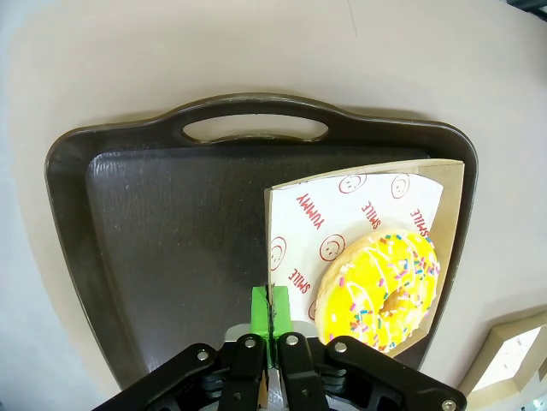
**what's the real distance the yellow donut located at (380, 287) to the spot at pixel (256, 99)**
12.1 cm.

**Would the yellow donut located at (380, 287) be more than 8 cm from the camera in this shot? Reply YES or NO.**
YES.

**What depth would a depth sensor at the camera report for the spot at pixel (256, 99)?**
14.8 cm.

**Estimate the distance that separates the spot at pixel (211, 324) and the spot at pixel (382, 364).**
18.3 cm.

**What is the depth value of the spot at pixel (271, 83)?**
17.9 cm.

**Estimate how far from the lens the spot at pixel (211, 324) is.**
24.1 cm.

